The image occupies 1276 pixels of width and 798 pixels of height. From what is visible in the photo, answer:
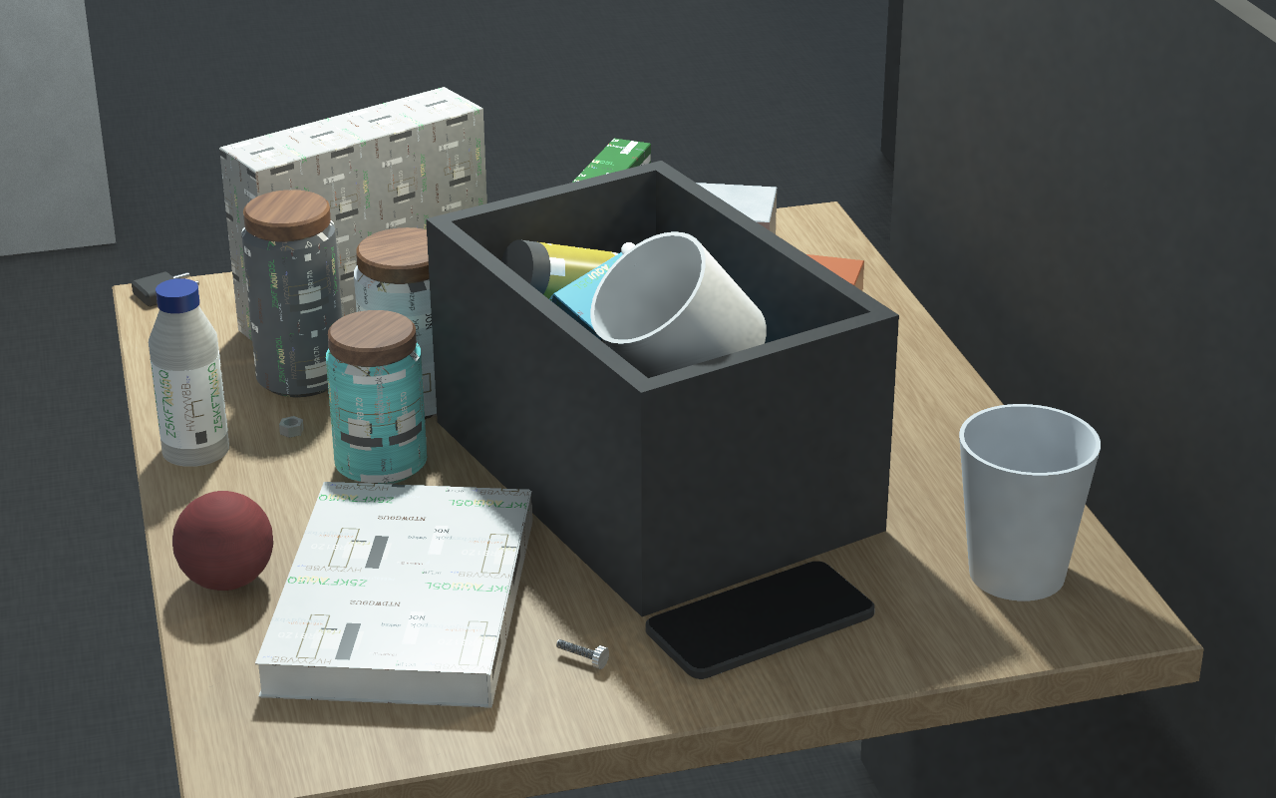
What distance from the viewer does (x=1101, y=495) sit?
1.714m

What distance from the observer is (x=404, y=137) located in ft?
5.864

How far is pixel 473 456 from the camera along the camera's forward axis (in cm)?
166.2

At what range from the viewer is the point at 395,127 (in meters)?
1.789

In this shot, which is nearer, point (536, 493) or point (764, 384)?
point (764, 384)

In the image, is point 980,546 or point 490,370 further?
point 490,370

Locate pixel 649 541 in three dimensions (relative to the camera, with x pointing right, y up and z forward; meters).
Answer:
(0.007, -0.092, 1.456)

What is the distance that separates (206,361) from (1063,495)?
2.020ft

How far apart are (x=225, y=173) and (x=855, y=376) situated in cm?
56.4

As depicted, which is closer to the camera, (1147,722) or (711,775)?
(1147,722)

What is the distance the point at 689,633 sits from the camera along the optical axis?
145.1 cm

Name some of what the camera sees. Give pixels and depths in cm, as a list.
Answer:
- phone (759, 619): 146.5 cm
- jar (291, 289): 168.8 cm

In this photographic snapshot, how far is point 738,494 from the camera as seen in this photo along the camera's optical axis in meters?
1.480

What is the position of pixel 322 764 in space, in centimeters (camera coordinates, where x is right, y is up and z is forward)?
(-19.0, -22.0, 135.0)

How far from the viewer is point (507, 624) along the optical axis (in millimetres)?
1464

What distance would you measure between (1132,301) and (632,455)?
0.419 m

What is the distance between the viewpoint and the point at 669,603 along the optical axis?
1.490m

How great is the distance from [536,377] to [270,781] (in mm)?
343
